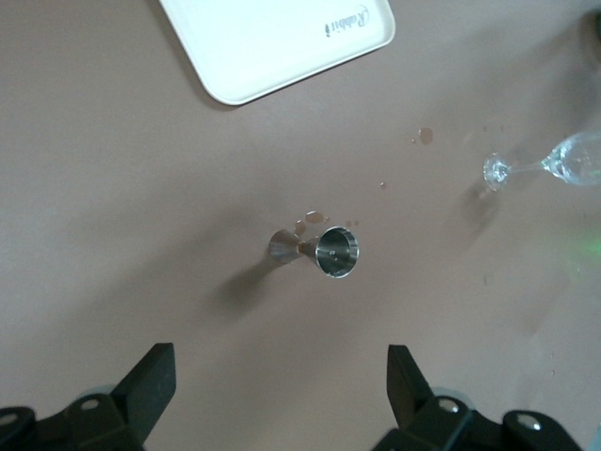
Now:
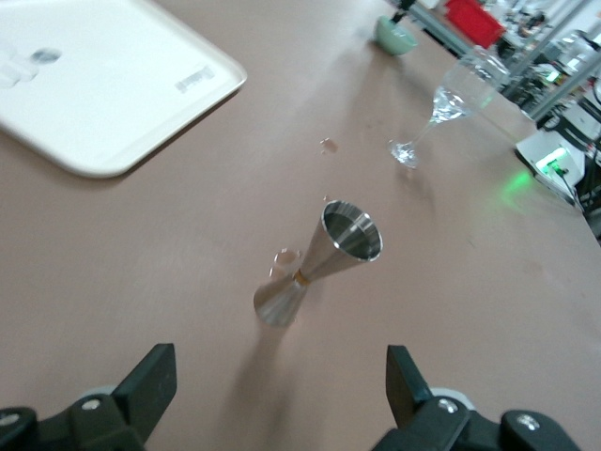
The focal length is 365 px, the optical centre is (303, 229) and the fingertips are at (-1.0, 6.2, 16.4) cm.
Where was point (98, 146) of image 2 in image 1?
[231, 73]
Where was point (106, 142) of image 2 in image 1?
[239, 71]
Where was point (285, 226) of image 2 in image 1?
[331, 194]
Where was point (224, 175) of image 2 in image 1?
[313, 130]
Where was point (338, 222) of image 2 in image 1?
[336, 240]
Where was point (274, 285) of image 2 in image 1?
[289, 237]
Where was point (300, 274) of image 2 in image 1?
[302, 247]
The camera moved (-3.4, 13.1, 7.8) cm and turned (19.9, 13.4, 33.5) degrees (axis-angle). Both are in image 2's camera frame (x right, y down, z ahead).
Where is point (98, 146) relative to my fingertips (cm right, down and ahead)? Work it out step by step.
In image 1: (231, 73)
Lens distortion: small
Corrected for the turn = (231, 73) rotated by (-19.9, -13.4, -33.5) degrees = (105, 285)
Parallax in y = 285 - 146 = 139 px
Pixels from centre = 285 - 229 = 56 px
Depth = (focal length * move down - pixels from centre * move ahead) / parallax = (365 * 13.1 - 56 * 7.8) / 139 = (4781.5 - 436.8) / 139 = 4344.7 / 139 = 31.3 cm
Right of the camera ~ -17.8 cm
Down from the camera ~ -7.2 cm
From the fingertips = (right, down, depth) - fingertips = (-17.8, -7.2, 31.3) - (-1.0, 6.2, 16.4) = (-16.8, -13.4, 14.9) cm
Would the fingertips close on that exact spot? no
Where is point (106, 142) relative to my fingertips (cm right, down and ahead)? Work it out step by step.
In image 1: (239, 71)
Lens distortion: small
Corrected for the turn = (239, 71) rotated by (-19.9, -13.4, -33.5) degrees = (112, 279)
Parallax in y = 279 - 142 = 137 px
Pixels from centre = 279 - 229 = 50 px
Depth = (focal length * move down - pixels from centre * move ahead) / parallax = (365 * 13.1 - 50 * 7.8) / 137 = (4781.5 - 390) / 137 = 4391.5 / 137 = 32.1 cm
Right of the camera = (x - centre x) * depth / focal length = (106 - 303) * 32.1 / 365 = -17.3 cm
Down from the camera = (y - centre y) * depth / focal length = (142 - 229) * 32.1 / 365 = -7.7 cm
From the fingertips = (right, down, depth) - fingertips = (-17.3, -7.7, 32.1) - (-1.0, 6.2, 16.4) = (-16.3, -13.9, 15.7) cm
Would the fingertips close on that exact spot? no
